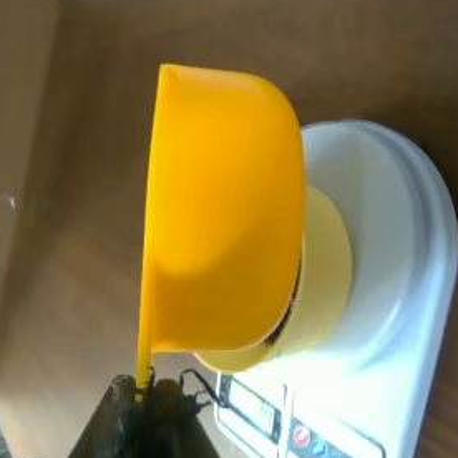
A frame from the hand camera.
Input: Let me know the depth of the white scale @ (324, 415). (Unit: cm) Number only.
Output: 29.8
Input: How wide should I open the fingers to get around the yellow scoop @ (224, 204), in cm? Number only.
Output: 2.9
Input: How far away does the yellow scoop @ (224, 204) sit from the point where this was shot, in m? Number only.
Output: 0.095
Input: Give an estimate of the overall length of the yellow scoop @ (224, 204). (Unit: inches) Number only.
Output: 2.2
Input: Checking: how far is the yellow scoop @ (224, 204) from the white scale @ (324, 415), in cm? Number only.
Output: 24.8
